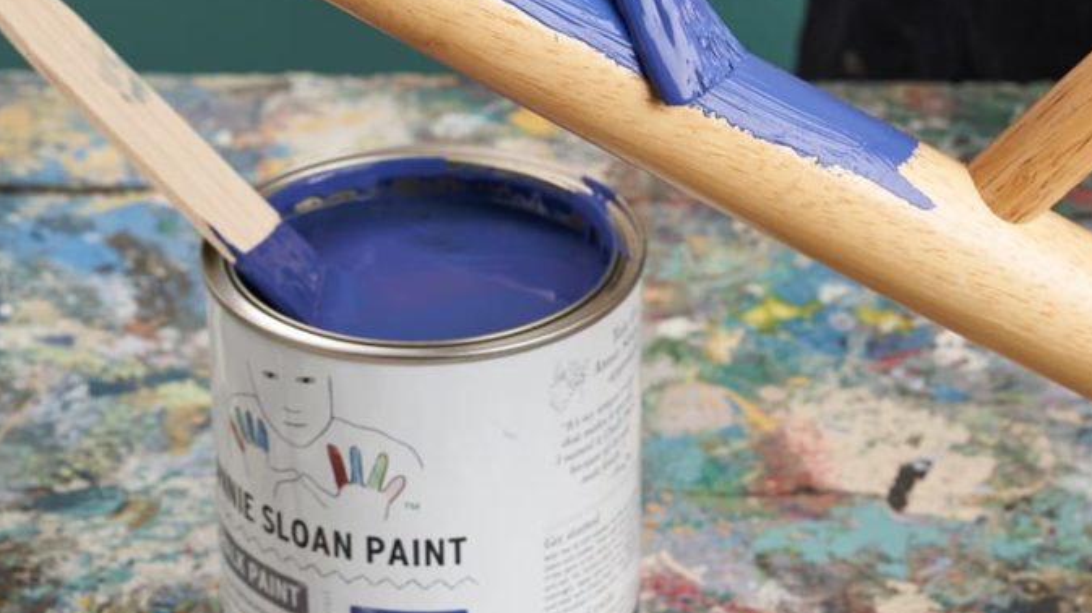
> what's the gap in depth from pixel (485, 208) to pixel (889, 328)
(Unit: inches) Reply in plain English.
Just about 7.0 inches.
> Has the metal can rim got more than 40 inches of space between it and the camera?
No
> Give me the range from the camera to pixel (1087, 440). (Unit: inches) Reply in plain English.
It's roughly 36.8 inches from the lens.
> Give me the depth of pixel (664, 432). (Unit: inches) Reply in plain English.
About 37.5 inches from the camera.
